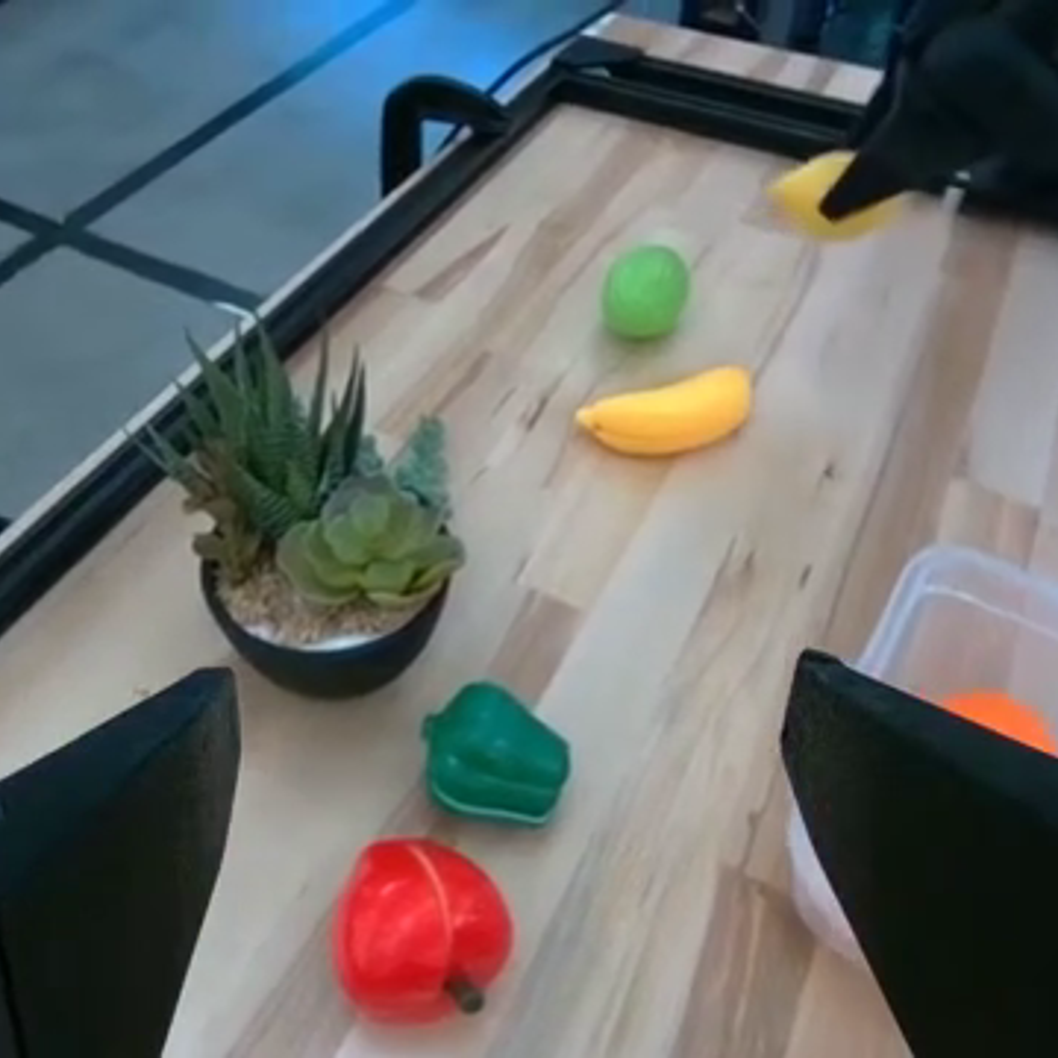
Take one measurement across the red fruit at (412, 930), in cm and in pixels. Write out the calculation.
Real span ≈ 5.7 cm
Opposite edges: (333, 930), (509, 930)
Span in pixels = 509 − 333 = 176 px
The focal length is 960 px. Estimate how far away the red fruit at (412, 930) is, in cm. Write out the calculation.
Depth = focal length × real span ÷ span in pixels = 960 × 5.7 ÷ 176 = 31.1 cm
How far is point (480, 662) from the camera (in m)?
0.422
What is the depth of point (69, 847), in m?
0.067
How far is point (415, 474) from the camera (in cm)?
41.9
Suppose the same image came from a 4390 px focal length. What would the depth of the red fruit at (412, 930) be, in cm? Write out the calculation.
Depth = focal length × real span ÷ span in pixels = 4390 × 5.7 ÷ 176 = 142.2 cm
